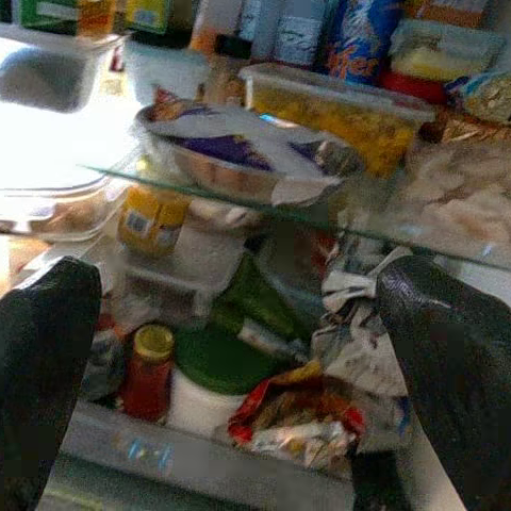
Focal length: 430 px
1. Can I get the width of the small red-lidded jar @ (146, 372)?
1.7 in
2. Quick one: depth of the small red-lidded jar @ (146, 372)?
15.6 in
